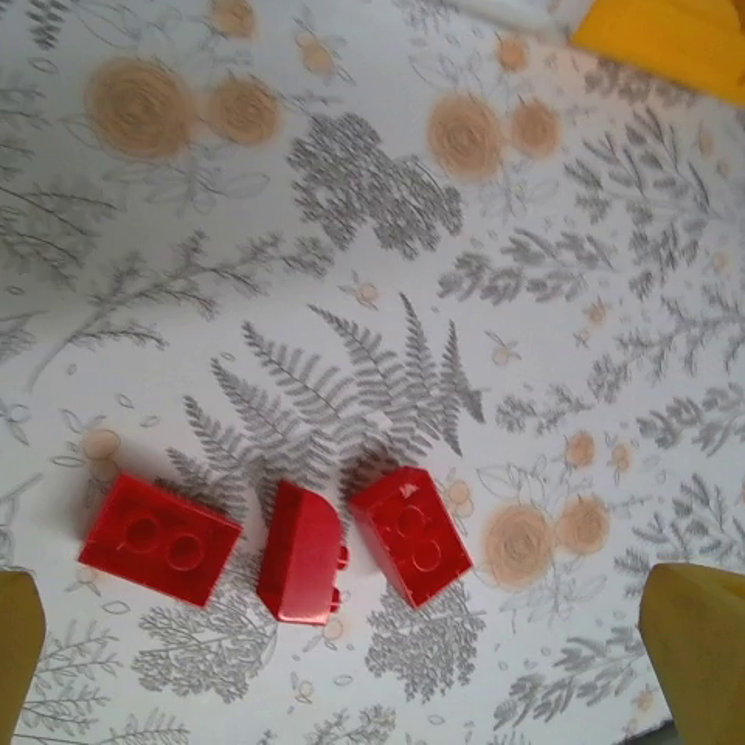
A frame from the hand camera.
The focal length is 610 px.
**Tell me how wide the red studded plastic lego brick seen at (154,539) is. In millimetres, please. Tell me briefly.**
32 mm, roughly.

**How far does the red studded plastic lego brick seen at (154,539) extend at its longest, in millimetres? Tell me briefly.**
It's 47 mm long.

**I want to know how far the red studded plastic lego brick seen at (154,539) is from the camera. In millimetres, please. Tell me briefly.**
Depth: 209 mm.

